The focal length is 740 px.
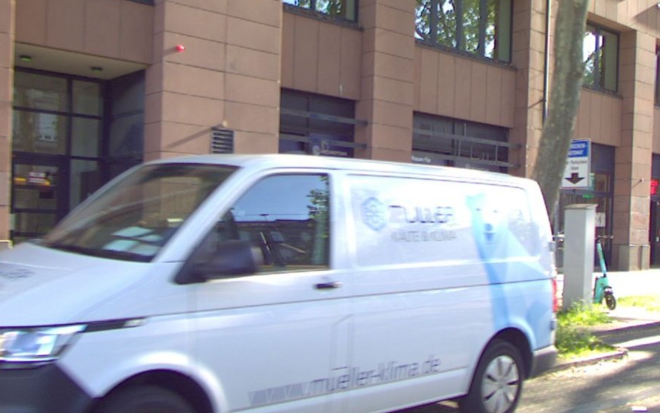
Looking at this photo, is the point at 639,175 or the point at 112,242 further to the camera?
the point at 639,175

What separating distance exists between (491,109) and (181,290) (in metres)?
16.3

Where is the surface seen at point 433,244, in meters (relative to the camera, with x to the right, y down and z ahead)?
(0.72, 0.26, 5.19)

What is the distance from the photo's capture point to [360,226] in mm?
4740

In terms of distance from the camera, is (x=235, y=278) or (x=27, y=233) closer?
(x=235, y=278)

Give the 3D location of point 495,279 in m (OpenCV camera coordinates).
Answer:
(1.25, 0.53, 5.58)

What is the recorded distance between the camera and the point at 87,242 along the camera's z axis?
13.2 ft

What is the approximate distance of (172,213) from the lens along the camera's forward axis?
4.00 metres

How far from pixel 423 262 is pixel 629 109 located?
2055 centimetres

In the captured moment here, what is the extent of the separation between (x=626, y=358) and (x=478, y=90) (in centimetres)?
1136

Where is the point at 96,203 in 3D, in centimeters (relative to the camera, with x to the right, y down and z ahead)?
(-149, -2, 465)

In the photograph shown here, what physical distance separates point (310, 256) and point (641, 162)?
848 inches

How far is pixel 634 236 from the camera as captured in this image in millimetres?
24249

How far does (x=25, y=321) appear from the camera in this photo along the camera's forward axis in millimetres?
3488

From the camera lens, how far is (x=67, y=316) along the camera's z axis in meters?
3.47

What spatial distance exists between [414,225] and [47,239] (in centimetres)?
241

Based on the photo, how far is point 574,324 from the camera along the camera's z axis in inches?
391

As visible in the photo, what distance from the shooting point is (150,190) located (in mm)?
4330

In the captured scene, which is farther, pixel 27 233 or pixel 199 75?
pixel 199 75

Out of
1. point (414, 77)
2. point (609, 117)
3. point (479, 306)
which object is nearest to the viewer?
point (479, 306)

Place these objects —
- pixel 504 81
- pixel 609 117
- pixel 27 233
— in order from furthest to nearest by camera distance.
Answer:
pixel 609 117, pixel 504 81, pixel 27 233

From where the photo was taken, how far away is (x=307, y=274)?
14.4 ft

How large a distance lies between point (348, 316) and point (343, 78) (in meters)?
11.8
